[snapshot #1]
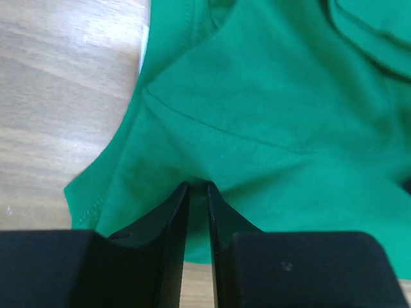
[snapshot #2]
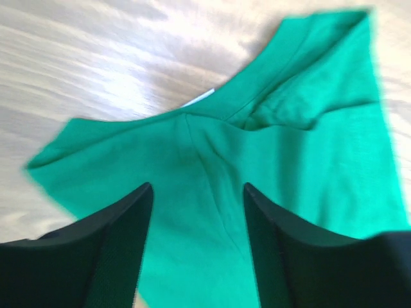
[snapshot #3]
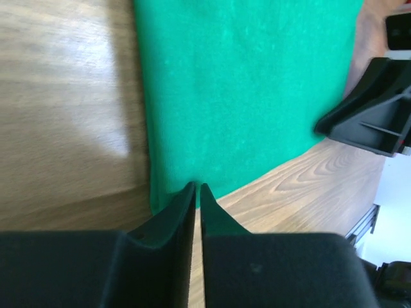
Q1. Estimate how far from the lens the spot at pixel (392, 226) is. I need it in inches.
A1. 27.8

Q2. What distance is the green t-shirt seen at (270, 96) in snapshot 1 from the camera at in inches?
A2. 5.6

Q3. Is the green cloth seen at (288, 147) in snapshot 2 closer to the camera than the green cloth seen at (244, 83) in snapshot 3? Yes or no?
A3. no

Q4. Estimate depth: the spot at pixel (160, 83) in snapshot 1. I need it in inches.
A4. 5.1

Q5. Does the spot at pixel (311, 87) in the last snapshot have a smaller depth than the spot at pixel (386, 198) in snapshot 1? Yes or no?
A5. no

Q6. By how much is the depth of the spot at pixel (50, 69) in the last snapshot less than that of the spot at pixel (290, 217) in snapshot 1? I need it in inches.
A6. 2.9

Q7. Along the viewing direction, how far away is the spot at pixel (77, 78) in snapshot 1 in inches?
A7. 4.9

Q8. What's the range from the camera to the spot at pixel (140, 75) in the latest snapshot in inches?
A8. 4.6

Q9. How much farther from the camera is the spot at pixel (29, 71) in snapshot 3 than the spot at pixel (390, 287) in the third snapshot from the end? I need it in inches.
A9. 2.3

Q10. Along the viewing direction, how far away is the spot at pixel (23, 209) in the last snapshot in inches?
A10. 3.8

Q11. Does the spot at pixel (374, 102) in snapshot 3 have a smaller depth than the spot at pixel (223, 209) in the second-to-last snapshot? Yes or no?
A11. no

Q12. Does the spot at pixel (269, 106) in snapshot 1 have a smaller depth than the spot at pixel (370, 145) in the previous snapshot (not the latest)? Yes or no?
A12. yes

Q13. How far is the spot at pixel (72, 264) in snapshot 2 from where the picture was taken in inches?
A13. 2.4

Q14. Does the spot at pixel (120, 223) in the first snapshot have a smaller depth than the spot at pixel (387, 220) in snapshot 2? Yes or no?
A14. yes

